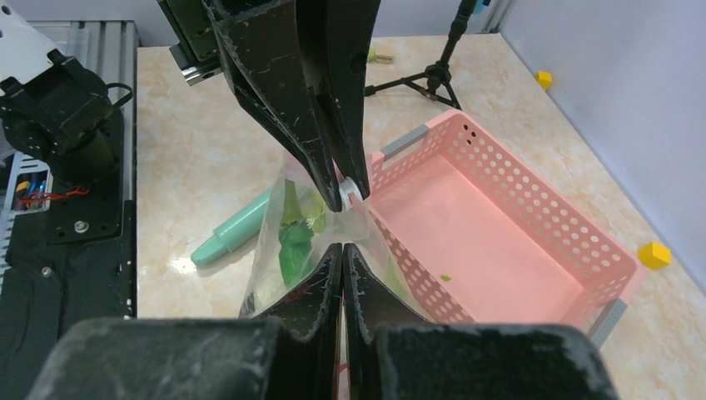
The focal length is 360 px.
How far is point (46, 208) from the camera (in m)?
0.40
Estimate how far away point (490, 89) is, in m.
0.66
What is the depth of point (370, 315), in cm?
7.9
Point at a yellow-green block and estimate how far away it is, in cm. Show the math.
Position in the image: (653, 253)
Endpoints: (649, 243), (661, 268)
Span in the image = √((661 − 649)² + (268 − 243)²) = 28 px
Physical span ≈ 3.6 cm
Distance = focal length × physical span ÷ span in the image = 360 × 3.6 ÷ 28 = 46.3 cm
